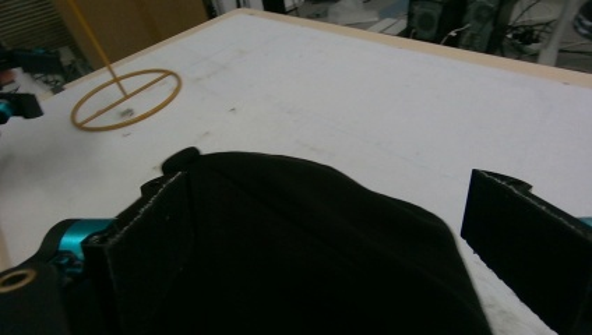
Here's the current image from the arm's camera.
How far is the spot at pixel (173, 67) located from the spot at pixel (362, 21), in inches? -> Approximately 83 in.
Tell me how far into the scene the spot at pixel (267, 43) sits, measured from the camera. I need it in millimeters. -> Approximately 523 mm.
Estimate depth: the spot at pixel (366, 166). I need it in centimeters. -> Approximately 28 cm.
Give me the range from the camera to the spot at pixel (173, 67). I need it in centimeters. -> Approximately 51 cm.
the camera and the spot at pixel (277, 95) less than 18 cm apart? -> No.
